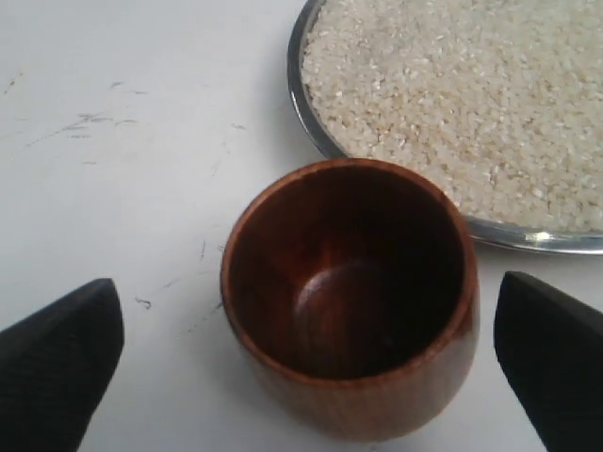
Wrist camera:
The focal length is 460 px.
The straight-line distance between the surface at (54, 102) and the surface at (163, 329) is 18.8 centimetres.
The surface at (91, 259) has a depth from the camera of 23.0 centimetres.
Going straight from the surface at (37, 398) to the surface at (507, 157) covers 17.0 centimetres.
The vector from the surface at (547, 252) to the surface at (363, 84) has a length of 10.2 centimetres.
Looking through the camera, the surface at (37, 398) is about 7.6 centimetres away.
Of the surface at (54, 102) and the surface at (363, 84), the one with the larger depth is the surface at (54, 102).
